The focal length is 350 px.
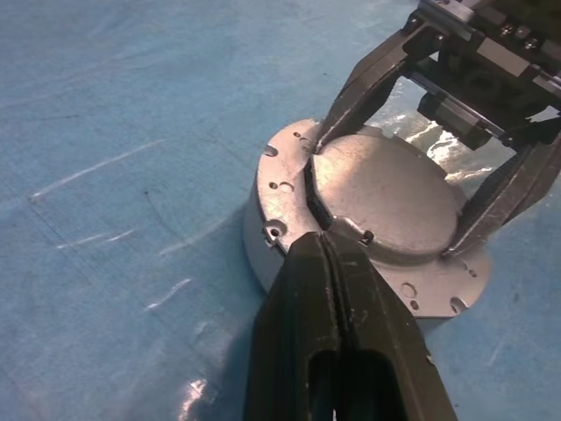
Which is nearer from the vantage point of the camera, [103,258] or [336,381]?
[336,381]

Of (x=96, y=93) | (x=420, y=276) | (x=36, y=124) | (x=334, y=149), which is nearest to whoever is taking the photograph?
(x=420, y=276)

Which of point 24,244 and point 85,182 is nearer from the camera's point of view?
point 24,244

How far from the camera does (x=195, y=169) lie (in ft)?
0.54

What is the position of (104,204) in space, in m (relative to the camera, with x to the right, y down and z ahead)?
(-0.073, -0.005, 0.141)

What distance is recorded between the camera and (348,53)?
294 millimetres

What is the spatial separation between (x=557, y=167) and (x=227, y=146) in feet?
0.47

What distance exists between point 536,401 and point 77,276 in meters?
0.18

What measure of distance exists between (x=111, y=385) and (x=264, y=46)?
0.24 m

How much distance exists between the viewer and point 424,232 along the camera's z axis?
122 millimetres

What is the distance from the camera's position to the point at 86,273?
122 millimetres

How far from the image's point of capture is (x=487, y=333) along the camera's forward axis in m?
0.15

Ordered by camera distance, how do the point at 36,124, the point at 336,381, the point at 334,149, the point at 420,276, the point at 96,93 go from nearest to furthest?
the point at 336,381 → the point at 420,276 → the point at 334,149 → the point at 36,124 → the point at 96,93

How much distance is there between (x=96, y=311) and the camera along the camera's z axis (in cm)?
11.5

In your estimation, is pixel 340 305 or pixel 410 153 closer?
pixel 340 305

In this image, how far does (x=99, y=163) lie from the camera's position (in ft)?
0.50

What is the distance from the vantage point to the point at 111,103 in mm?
179

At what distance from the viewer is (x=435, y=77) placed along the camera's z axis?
0.482 feet

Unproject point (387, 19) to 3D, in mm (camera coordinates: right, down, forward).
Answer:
(117, -220, 377)

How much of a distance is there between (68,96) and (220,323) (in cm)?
14.2

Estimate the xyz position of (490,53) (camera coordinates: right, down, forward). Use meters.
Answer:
(0.080, -0.063, 0.130)

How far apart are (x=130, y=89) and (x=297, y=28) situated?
0.578 feet

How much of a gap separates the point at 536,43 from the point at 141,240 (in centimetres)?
16.5
